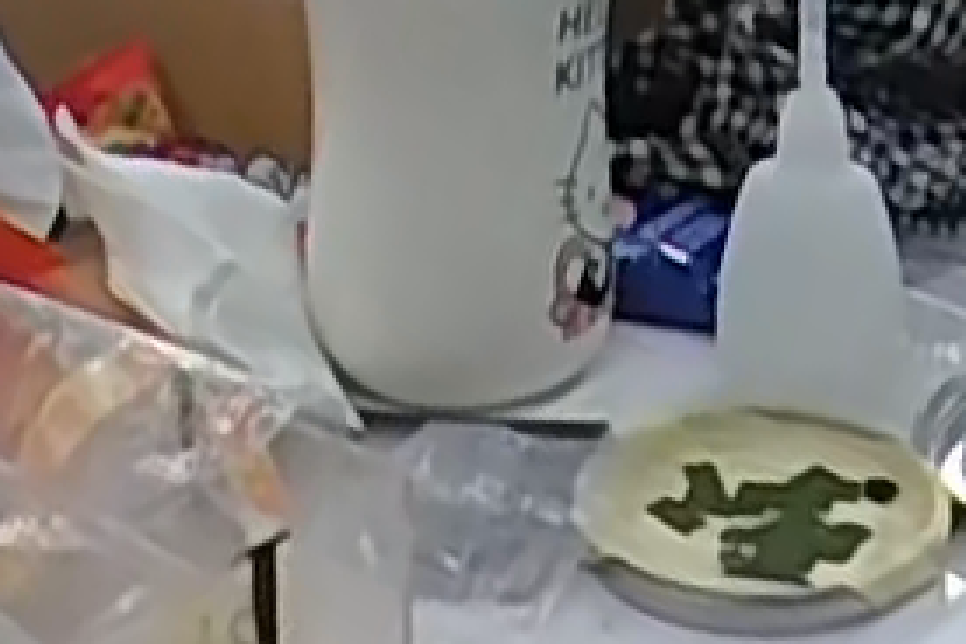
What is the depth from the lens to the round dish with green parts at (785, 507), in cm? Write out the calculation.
Edge pixels: (573, 507), (951, 533)
Actual size across the line of sight ~ 8.3 cm
Apparent size = sqrt((951 - 573)**2 + (533 - 507)**2) = 379 px
Focal length ~ 2230 px
Distance = focal length * actual size / apparent size = 2230 * 8.3 / 379 = 48.8 cm
